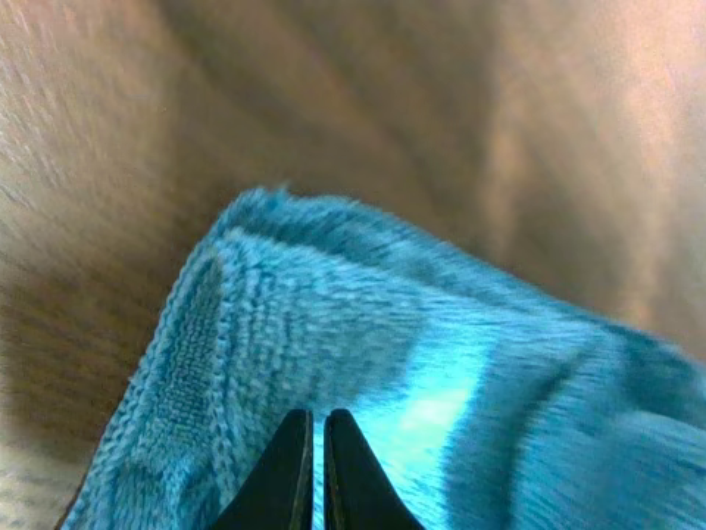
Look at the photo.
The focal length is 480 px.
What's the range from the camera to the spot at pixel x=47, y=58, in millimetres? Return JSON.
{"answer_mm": 74}
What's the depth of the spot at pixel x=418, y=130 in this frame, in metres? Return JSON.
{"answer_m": 0.118}
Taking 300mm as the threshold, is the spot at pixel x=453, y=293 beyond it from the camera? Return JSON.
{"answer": false}
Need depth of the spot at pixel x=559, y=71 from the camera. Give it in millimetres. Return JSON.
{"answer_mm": 141}
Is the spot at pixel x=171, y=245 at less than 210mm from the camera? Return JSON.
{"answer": true}
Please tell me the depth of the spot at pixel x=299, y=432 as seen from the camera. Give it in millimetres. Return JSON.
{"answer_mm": 80}
